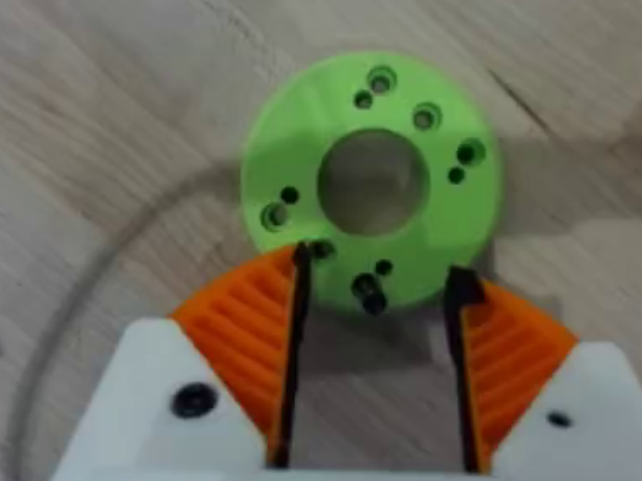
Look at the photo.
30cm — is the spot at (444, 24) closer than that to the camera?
Yes.

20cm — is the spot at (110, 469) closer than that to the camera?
Yes.

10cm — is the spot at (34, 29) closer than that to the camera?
No.

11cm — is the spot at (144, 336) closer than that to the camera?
No.

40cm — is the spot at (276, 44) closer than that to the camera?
Yes.

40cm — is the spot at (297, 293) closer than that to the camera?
Yes.

